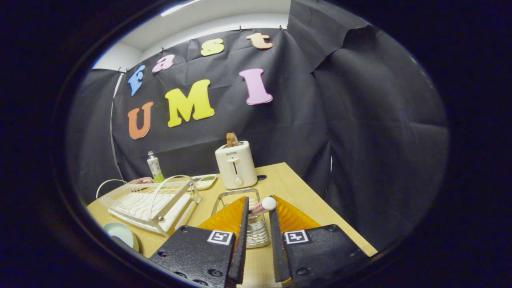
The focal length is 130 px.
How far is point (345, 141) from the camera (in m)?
0.610
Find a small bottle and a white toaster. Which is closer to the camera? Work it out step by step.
Small bottle: pixel (155, 167), depth ≈ 46.4 cm
White toaster: pixel (236, 164), depth ≈ 39.8 cm
Compare the depths: 39.8 < 46.4
Closer: white toaster
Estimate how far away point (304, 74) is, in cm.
71.6
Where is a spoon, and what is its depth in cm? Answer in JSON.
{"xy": [263, 206], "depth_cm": 10.4}
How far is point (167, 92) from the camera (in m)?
0.661
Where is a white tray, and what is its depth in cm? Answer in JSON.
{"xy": [205, 181], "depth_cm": 50.6}
